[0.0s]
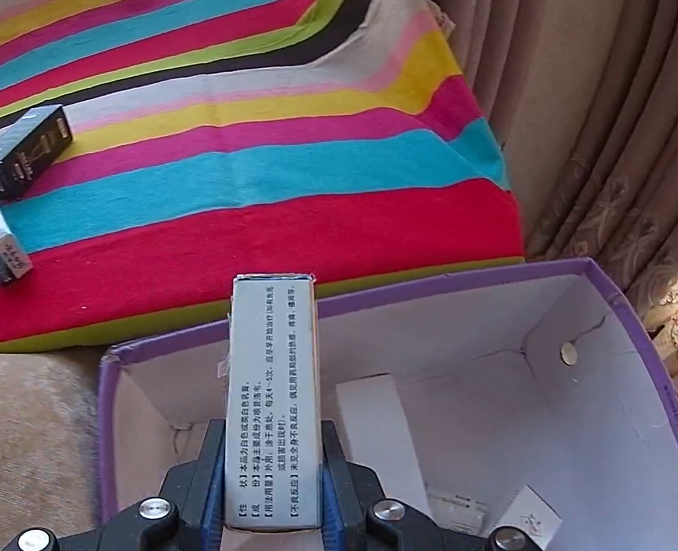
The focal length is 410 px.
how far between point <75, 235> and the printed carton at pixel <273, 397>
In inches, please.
7.6 inches
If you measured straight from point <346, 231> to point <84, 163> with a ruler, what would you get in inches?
8.2 inches
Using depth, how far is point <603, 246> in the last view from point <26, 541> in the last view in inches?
38.6 inches
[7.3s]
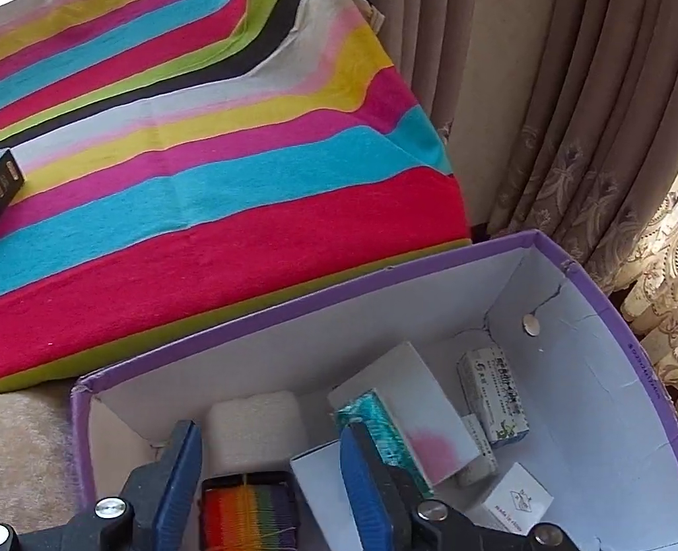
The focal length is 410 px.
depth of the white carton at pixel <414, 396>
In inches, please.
9.3 inches
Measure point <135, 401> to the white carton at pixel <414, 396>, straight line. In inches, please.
6.4 inches
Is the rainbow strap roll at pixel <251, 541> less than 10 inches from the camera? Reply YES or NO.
YES
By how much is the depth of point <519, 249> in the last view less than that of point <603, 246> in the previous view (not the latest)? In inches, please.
20.1 inches
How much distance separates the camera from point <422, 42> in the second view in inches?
20.3 inches
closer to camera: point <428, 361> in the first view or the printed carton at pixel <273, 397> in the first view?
The printed carton at pixel <273, 397> in the first view
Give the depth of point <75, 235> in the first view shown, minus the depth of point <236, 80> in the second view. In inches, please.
-7.1 inches
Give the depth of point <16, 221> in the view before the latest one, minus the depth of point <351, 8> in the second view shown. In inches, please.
-3.7 inches
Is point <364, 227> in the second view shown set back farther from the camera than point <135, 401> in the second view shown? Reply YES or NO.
YES
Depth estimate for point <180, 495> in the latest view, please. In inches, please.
3.2 inches
